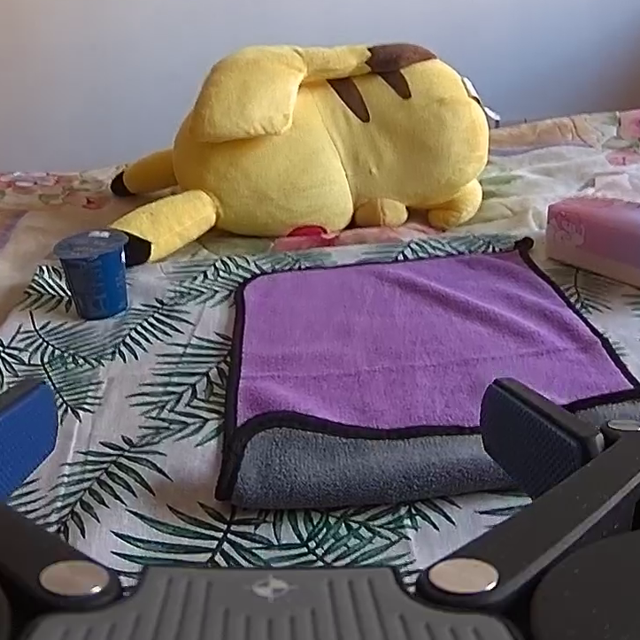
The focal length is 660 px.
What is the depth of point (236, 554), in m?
0.31
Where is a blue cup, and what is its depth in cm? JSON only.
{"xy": [91, 276], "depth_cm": 54.5}
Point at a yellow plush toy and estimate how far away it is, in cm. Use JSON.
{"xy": [338, 158], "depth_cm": 74.1}
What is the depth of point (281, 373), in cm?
45.0
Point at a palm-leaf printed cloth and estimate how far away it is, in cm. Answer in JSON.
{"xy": [126, 381], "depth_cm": 46.8}
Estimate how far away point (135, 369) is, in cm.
48.4
